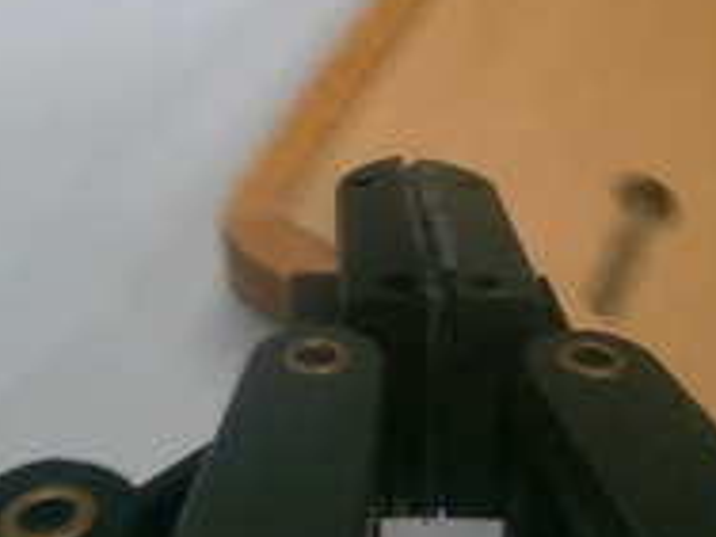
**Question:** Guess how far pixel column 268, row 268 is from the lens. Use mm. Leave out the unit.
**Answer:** 134

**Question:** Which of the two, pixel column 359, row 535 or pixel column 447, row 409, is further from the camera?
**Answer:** pixel column 447, row 409

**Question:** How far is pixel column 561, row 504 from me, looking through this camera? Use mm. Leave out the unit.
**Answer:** 69

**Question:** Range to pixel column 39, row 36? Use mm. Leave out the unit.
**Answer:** 167

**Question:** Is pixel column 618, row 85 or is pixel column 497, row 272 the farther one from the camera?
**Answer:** pixel column 618, row 85

